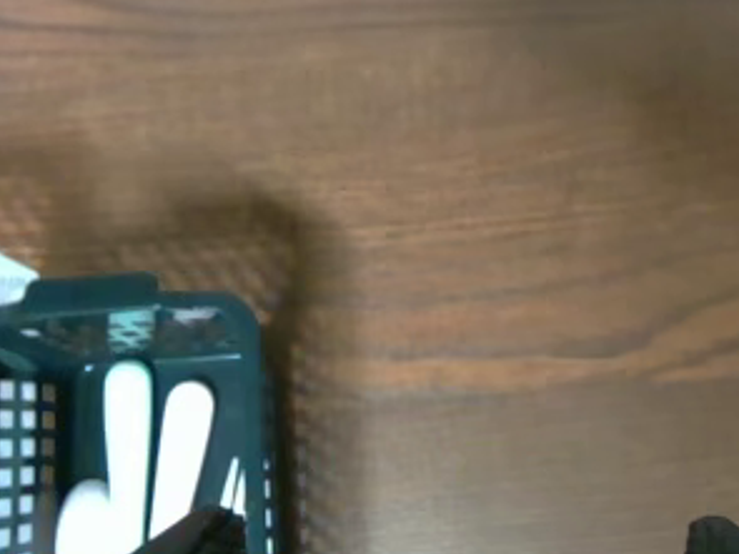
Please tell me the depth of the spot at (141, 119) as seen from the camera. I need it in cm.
The camera is 44.3 centimetres from the spot at (141, 119).
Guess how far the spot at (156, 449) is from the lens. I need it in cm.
The camera is 39.7 centimetres from the spot at (156, 449).
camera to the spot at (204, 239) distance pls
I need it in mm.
It's roughly 425 millimetres from the lens.
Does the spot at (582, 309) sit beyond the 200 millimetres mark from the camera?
Yep
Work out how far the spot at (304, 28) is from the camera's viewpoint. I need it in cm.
It's roughly 43.9 centimetres from the lens.
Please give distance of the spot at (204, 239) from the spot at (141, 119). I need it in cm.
I get 7.6 centimetres.
